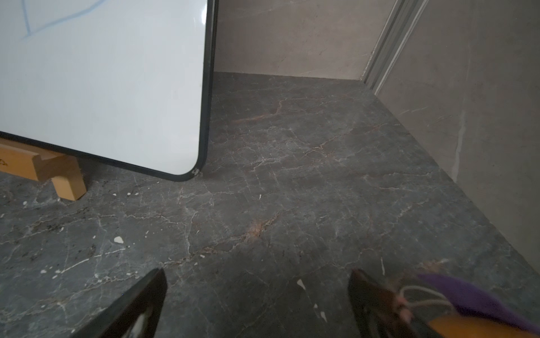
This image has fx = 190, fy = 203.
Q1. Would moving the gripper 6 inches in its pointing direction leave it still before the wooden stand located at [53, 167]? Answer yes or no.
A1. No.

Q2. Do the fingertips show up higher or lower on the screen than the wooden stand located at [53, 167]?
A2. Lower.

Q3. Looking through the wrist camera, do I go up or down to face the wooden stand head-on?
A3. Up.

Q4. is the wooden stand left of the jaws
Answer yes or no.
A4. Yes.

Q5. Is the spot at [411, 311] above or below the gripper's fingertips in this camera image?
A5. Below.

